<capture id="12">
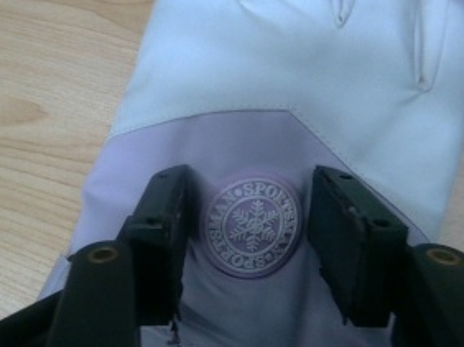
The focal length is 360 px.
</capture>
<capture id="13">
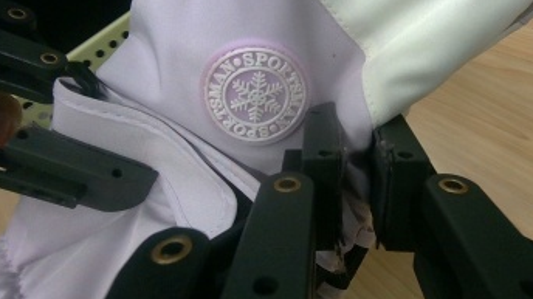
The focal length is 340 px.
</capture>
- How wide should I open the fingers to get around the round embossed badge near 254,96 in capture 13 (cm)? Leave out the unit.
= 2.6
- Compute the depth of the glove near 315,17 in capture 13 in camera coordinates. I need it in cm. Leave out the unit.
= 8.1
